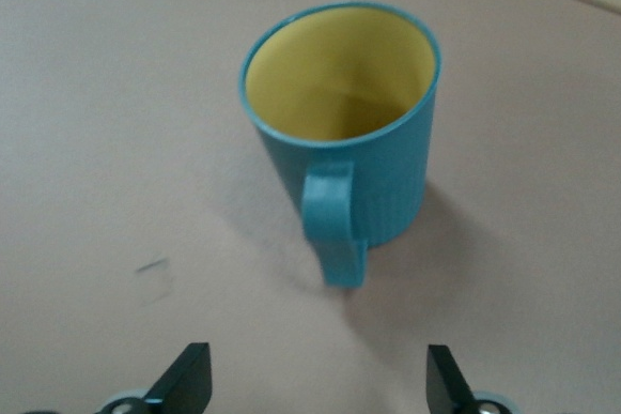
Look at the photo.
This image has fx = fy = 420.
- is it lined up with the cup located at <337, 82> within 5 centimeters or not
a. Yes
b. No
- b. No
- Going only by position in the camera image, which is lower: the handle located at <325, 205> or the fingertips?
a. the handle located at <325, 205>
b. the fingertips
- b. the fingertips
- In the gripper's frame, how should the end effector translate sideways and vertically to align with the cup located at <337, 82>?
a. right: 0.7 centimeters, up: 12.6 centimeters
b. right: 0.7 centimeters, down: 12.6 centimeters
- a. right: 0.7 centimeters, up: 12.6 centimeters
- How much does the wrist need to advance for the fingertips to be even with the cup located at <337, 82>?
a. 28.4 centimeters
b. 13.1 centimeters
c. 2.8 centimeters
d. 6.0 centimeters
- d. 6.0 centimeters
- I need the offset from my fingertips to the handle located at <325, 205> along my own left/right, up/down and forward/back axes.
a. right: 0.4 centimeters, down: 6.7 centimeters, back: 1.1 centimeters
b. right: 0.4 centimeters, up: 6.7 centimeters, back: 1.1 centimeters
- b. right: 0.4 centimeters, up: 6.7 centimeters, back: 1.1 centimeters
